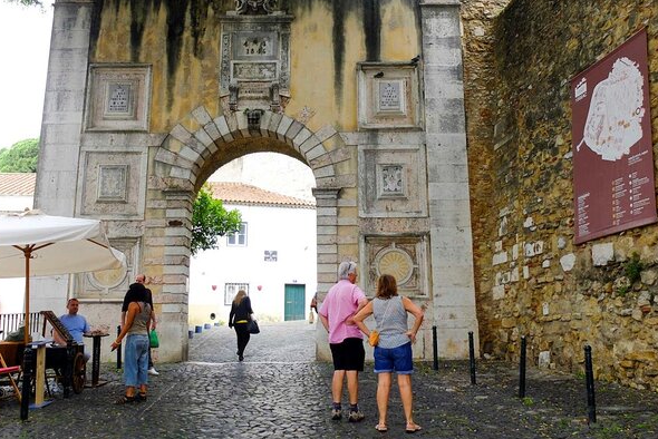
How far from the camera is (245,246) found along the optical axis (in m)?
31.2

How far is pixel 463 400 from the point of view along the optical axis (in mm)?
7098

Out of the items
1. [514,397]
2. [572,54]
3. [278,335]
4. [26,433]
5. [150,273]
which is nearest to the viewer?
[26,433]

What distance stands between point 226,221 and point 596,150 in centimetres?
1524

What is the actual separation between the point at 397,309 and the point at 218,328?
733 inches

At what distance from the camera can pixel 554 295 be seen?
9144 millimetres

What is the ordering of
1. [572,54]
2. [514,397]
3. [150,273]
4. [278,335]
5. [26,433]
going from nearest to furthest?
1. [26,433]
2. [514,397]
3. [572,54]
4. [150,273]
5. [278,335]

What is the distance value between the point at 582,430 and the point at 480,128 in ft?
24.7

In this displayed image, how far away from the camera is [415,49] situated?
40.5 feet

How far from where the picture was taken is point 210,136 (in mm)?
12043

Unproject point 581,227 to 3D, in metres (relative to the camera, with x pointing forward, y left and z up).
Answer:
(8.41, -3.37, -0.11)

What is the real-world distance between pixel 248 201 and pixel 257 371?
71.8 feet

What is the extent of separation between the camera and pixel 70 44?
40.5 feet

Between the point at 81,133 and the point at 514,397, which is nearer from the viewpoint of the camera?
the point at 514,397

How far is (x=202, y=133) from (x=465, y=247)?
17.6 feet

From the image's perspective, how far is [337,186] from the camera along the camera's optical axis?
1181 cm

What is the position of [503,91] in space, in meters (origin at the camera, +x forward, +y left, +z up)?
(11.54, -3.20, 2.34)

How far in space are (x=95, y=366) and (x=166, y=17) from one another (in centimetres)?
716

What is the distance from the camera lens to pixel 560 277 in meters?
9.00

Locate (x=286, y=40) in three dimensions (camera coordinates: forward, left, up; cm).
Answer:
(1238, 84, 350)

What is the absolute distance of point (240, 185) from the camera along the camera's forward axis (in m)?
33.6

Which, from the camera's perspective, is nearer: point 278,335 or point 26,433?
point 26,433

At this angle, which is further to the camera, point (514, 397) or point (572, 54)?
point (572, 54)
